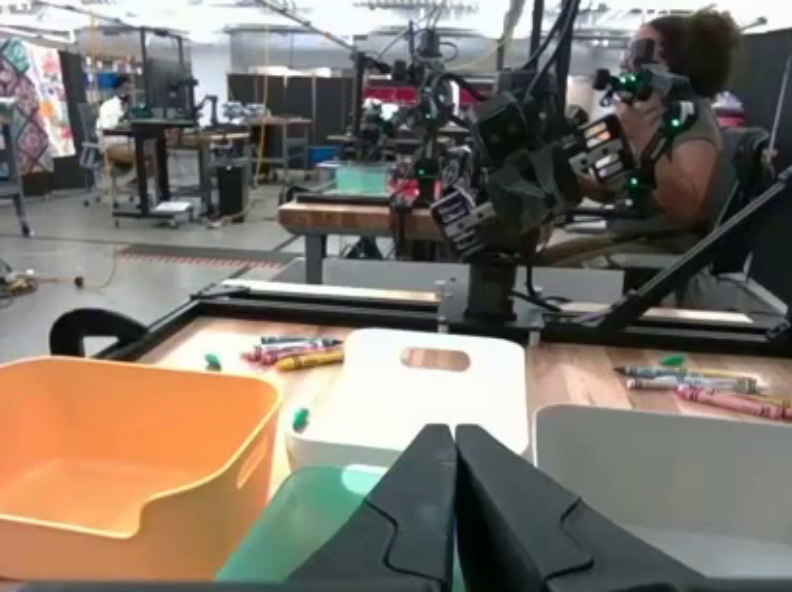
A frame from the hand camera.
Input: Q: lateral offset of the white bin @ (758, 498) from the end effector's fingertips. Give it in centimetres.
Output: 21.6 to the right
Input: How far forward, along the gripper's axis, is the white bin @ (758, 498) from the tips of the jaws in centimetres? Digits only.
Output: 24.2
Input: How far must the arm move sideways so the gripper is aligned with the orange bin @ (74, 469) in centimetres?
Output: 24.3 to the left
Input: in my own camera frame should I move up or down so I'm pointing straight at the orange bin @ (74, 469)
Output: down
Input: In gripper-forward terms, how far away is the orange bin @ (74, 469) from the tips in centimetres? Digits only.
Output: 29.2
